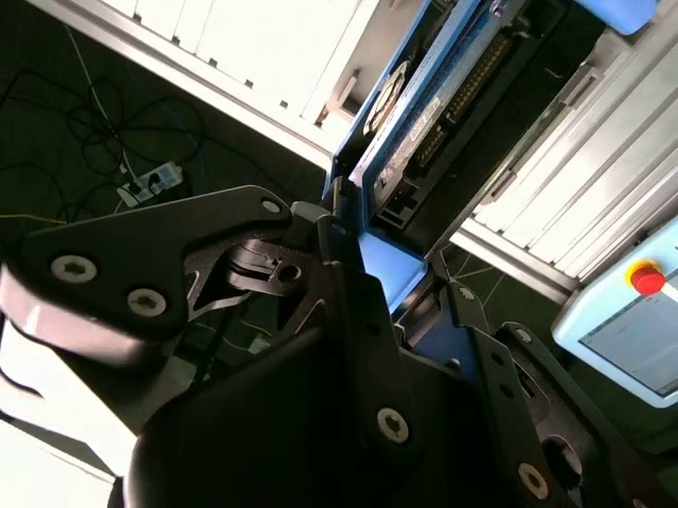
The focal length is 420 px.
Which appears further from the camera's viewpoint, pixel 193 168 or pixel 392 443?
pixel 193 168

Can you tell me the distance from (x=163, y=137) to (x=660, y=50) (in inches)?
50.60

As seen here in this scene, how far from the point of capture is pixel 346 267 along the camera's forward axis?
0.099 meters

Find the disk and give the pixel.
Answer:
[389,96]

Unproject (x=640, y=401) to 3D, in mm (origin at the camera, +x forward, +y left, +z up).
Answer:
(1756, -1284, -636)

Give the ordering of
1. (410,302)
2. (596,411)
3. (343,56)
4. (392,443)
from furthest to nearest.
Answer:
(343,56) → (410,302) → (596,411) → (392,443)

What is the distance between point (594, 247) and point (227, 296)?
0.500m

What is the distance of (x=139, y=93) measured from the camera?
1265 mm

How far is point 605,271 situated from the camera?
1.536ft

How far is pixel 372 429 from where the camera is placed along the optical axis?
0.210 ft

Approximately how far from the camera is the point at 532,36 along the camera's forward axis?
0.107 m

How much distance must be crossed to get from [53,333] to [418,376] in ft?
0.220

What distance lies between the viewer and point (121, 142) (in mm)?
1342

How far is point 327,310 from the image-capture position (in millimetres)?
90

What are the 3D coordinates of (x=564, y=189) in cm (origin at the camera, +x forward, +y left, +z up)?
(45.2, -24.6, 6.7)

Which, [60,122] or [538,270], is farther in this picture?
[60,122]

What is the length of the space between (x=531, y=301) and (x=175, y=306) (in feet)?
5.531

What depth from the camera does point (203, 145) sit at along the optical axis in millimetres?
1333
